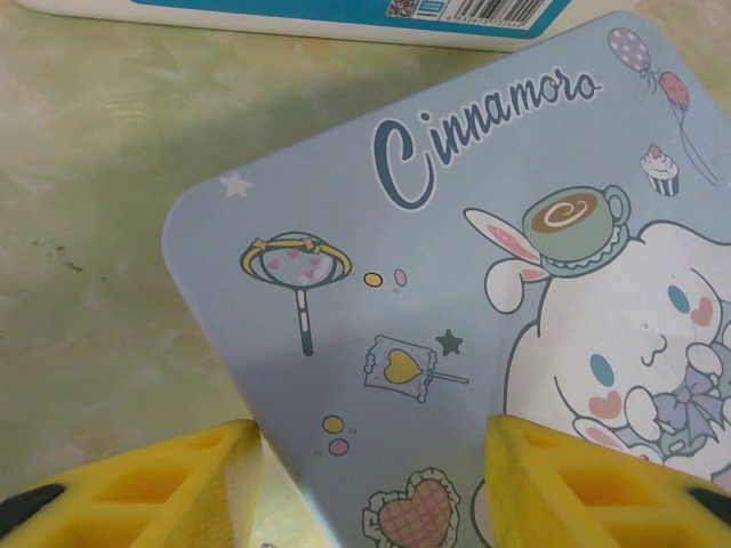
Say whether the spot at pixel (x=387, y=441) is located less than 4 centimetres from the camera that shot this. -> No.
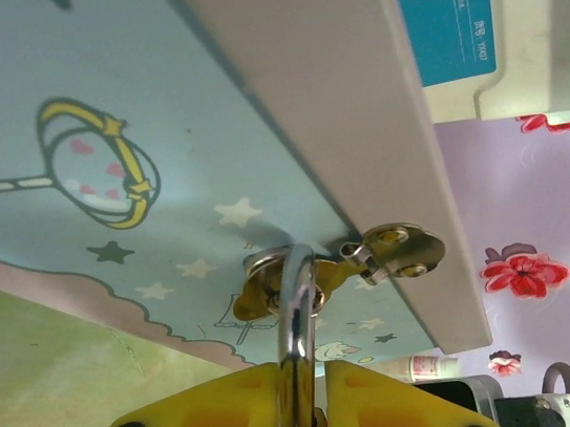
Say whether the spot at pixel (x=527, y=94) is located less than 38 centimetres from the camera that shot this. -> Yes.
